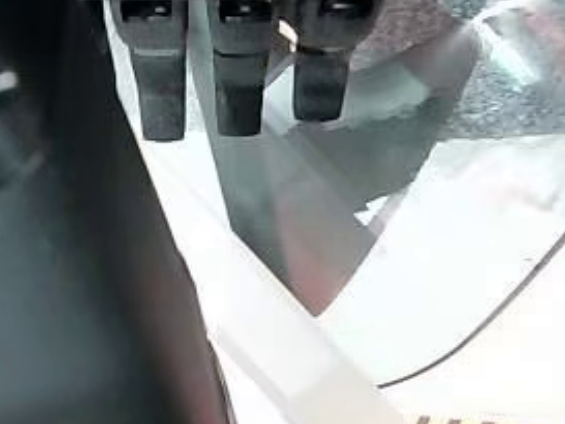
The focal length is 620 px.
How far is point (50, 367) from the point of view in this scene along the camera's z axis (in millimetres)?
70

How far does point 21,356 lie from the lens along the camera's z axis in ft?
0.22

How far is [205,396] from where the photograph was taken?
0.314 ft

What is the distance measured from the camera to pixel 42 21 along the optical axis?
0.06 metres

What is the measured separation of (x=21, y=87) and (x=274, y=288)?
36.9 centimetres

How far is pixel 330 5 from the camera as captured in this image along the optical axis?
146mm

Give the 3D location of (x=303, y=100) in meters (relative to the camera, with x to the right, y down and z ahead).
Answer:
(0.006, -0.036, 0.201)

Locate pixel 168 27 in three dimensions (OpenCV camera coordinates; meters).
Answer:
(-0.028, -0.044, 0.144)

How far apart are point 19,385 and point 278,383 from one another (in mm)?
335

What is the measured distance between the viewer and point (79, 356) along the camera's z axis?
7.2cm

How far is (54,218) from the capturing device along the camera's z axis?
63mm

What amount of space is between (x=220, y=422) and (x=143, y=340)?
2.9 centimetres

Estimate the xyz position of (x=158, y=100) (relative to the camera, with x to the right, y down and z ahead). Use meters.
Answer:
(-0.038, -0.034, 0.185)

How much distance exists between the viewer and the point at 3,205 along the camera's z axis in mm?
58

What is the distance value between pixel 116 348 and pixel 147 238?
0.046 feet

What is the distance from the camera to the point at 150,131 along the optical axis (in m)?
0.20
